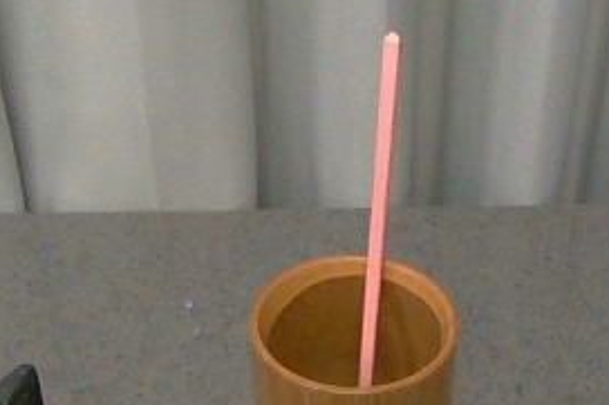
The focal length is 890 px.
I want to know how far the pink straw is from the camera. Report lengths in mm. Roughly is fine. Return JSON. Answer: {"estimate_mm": 363}
